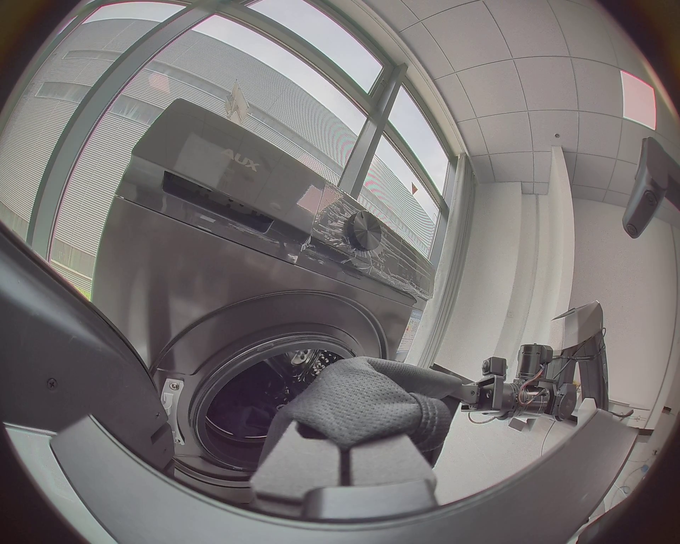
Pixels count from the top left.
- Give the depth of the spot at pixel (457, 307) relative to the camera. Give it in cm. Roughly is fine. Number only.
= 215
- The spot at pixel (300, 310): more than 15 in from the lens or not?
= no
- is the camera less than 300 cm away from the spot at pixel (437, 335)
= yes
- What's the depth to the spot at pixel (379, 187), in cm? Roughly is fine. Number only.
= 137
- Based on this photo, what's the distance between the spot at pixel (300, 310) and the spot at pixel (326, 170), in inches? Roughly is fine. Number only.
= 44
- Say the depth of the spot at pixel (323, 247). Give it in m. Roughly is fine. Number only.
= 0.23
